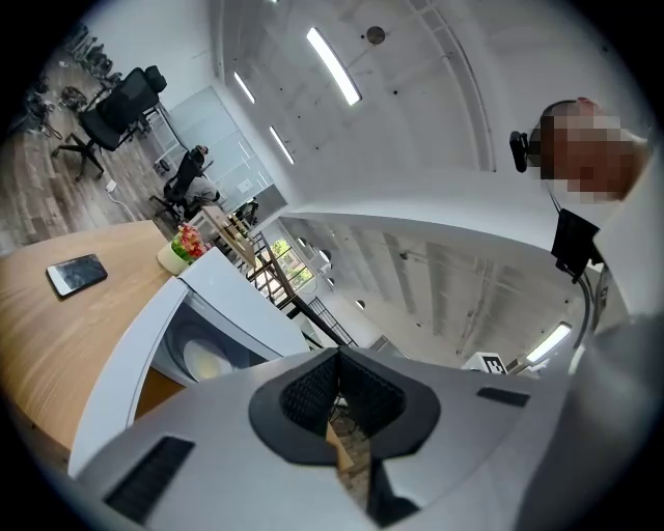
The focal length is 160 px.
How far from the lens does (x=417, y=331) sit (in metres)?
5.839

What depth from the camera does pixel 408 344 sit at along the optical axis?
579.4 cm

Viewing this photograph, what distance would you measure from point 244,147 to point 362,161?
11.953 feet

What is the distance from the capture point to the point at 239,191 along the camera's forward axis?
13.399 ft

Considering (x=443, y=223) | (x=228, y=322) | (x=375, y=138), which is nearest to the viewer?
(x=228, y=322)

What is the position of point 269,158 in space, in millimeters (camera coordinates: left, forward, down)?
(2018, 4089, -3429)

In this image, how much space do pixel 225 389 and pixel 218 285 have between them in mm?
301

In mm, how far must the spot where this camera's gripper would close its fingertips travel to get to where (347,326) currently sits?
6745

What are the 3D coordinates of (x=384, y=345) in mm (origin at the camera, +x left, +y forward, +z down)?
(-2235, 6387, 3474)

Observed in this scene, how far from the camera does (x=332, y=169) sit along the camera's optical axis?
12.882 ft

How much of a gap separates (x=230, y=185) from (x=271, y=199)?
1363mm

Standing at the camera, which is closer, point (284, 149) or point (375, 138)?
point (375, 138)

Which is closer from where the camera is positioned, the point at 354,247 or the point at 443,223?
the point at 443,223

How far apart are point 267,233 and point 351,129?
14.433 feet

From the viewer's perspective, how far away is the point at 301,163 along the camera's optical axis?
4622 millimetres

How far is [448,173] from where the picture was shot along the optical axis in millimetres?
1793

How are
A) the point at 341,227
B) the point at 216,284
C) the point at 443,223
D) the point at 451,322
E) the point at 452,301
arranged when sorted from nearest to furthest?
the point at 216,284 < the point at 443,223 < the point at 452,301 < the point at 451,322 < the point at 341,227

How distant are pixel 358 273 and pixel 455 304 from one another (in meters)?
3.920

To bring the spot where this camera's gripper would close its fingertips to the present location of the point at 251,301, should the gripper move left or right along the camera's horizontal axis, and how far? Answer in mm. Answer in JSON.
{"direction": "left", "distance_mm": 229}

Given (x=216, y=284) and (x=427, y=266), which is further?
(x=427, y=266)

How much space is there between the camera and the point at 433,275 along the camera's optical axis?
3.515 m

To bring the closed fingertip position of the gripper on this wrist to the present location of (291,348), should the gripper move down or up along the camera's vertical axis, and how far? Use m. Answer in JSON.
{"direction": "down", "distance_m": 0.163}

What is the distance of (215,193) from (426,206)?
9.701 feet

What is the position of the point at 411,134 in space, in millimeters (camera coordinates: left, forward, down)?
(-1174, 1810, -2041)

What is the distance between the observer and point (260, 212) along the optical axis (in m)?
4.765

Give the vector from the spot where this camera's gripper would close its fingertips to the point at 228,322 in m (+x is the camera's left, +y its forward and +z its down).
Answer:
(0.194, 0.129, 0.042)

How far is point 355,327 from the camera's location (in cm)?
645.4
